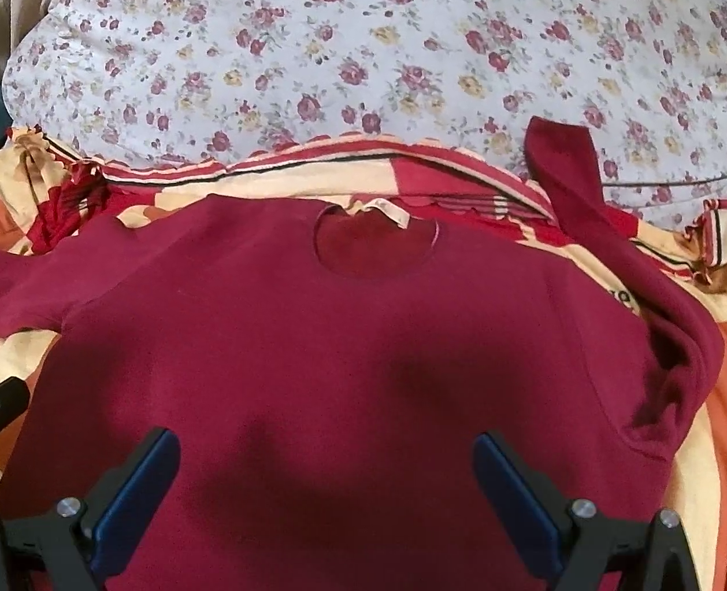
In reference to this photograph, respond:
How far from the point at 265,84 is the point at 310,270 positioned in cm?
24.2

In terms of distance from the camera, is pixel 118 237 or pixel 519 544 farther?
pixel 118 237

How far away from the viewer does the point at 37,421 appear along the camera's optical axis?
0.465 feet

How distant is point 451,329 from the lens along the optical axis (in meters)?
0.20

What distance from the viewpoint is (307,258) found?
24.8cm

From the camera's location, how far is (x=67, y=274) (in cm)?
22.2

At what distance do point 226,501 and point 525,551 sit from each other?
0.406 ft

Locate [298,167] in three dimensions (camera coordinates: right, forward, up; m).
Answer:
(-0.064, 0.346, 0.134)

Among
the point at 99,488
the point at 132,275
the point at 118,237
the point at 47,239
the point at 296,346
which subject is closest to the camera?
the point at 99,488

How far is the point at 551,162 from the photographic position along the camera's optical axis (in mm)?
289

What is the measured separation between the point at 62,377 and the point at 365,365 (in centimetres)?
19.7

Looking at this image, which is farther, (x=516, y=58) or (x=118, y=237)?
(x=516, y=58)

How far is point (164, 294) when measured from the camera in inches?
8.48

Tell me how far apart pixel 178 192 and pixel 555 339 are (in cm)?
39.0

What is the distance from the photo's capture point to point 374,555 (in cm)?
11.7

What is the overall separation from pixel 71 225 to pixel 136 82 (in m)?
0.22

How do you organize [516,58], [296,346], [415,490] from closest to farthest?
1. [415,490]
2. [296,346]
3. [516,58]

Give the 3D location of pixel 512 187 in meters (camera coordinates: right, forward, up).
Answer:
(0.141, 0.302, 0.103)

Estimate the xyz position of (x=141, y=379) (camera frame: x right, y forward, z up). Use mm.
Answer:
(-127, 170, -46)

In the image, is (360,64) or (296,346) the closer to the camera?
(296,346)

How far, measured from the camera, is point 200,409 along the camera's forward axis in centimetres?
16.1

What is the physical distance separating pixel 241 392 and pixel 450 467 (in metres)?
0.11

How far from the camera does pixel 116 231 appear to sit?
25.7 centimetres
